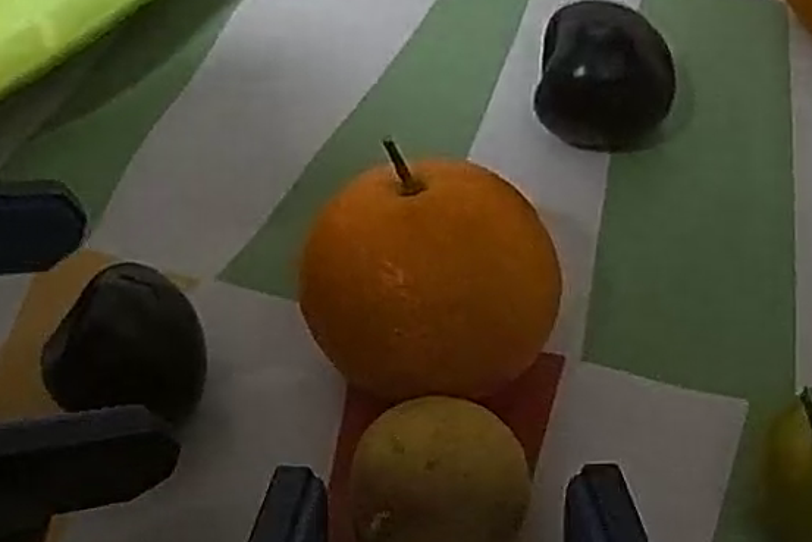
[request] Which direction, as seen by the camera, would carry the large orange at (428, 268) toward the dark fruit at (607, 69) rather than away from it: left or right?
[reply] Right.
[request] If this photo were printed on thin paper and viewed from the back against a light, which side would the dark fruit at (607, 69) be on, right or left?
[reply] Left.
